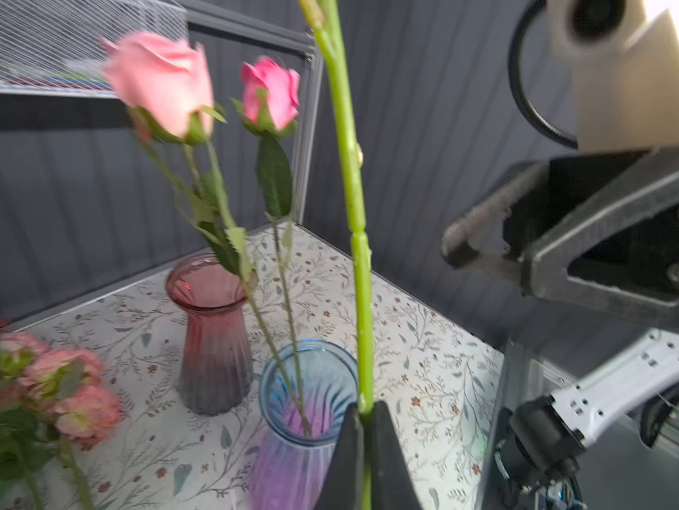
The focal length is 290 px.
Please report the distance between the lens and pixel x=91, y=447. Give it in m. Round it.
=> 0.40 m.
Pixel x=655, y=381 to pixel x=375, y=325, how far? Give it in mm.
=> 450 mm.
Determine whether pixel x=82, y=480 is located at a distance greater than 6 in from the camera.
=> Yep.
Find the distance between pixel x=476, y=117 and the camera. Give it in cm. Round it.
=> 58 cm.
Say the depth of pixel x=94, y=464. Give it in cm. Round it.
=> 38 cm.
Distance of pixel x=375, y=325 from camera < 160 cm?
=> Yep.
